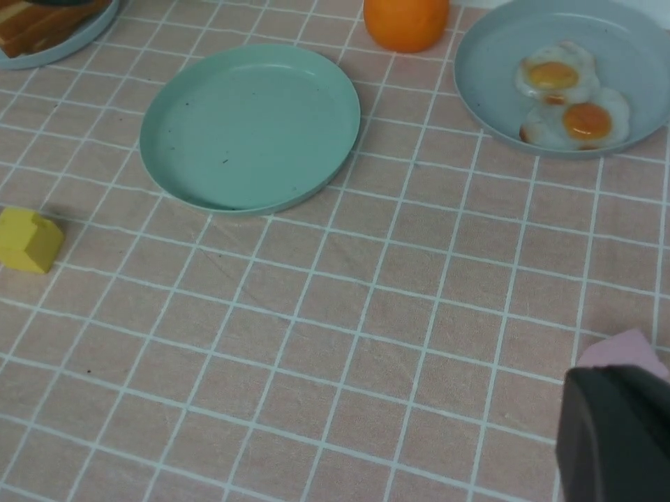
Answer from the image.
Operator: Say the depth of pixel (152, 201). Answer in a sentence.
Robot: From the lens, pixel (152, 201) is about 0.53 metres away.
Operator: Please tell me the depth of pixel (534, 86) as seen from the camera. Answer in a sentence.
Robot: Seen from the camera, pixel (534, 86) lies at a depth of 0.53 metres.
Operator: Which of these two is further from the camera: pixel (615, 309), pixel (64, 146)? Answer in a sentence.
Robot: For pixel (615, 309) versus pixel (64, 146), the deeper object is pixel (64, 146).
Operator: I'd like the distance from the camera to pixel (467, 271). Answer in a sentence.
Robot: The camera is separated from pixel (467, 271) by 0.46 metres.
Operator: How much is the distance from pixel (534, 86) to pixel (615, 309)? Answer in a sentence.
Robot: The distance separating pixel (534, 86) and pixel (615, 309) is roughly 0.20 metres.
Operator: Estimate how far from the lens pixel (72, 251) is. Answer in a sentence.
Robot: The depth at pixel (72, 251) is 0.51 metres.
